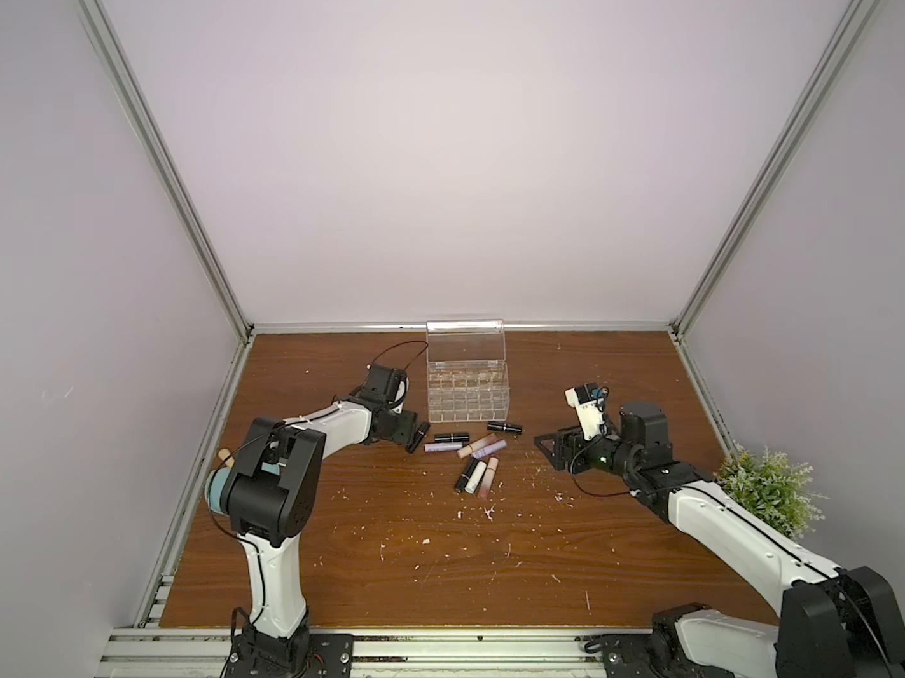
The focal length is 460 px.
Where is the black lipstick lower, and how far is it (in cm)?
(470, 462), 97.0 cm
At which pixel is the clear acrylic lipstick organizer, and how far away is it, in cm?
(467, 371), 108.0 cm
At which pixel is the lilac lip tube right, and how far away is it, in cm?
(497, 446), 99.3 cm
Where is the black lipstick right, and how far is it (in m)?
(493, 424), 1.032 m
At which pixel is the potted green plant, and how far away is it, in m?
(776, 487), 0.747 m
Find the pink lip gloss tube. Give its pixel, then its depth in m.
(490, 475), 0.945 m
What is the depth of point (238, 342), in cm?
128.2
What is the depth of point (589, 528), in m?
0.895
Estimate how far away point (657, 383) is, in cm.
113.4
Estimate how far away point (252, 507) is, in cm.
53.1
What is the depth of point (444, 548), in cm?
86.5
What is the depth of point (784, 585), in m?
0.445
